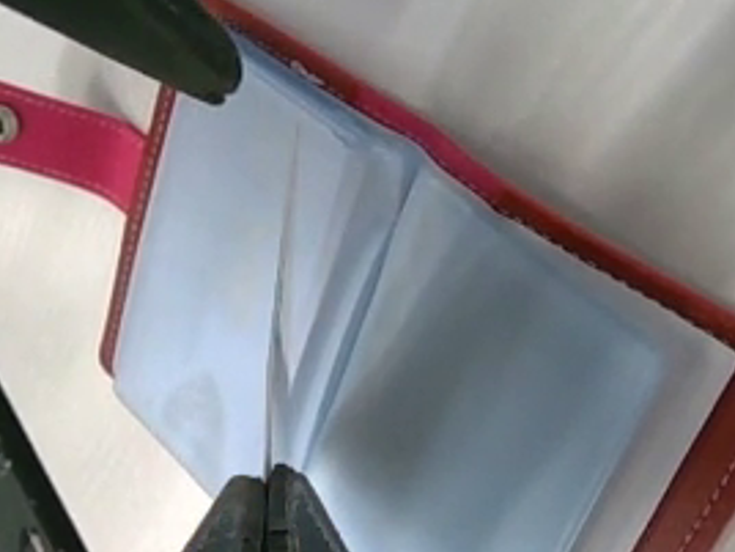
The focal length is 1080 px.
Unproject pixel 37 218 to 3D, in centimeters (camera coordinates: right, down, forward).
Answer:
(-9.7, -1.7, 31.1)

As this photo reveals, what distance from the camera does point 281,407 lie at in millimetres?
221

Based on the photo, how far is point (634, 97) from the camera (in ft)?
0.572

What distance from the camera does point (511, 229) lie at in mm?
183

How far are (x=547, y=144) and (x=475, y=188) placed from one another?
0.048 feet

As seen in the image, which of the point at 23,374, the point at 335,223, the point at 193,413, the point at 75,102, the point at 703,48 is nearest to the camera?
the point at 703,48

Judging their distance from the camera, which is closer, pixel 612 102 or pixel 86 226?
pixel 612 102

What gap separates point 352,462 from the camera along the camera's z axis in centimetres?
21.1

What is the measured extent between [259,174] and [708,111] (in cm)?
9.5

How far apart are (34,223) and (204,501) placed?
10.4cm

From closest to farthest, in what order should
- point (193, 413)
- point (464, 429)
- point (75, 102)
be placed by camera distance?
point (464, 429), point (193, 413), point (75, 102)

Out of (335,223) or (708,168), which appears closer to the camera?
(708,168)

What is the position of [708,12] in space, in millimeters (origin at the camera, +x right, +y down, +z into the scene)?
(50, -39, 165)

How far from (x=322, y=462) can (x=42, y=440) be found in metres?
0.138

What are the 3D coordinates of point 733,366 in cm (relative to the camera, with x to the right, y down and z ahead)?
(5.4, 1.4, 16.2)

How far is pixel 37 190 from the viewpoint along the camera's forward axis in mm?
310

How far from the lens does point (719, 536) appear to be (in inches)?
6.65

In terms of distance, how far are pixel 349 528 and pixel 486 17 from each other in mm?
101

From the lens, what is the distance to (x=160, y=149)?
0.253 metres

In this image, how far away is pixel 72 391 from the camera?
1.005ft

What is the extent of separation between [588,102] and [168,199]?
108 mm

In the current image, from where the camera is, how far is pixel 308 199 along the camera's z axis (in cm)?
21.7
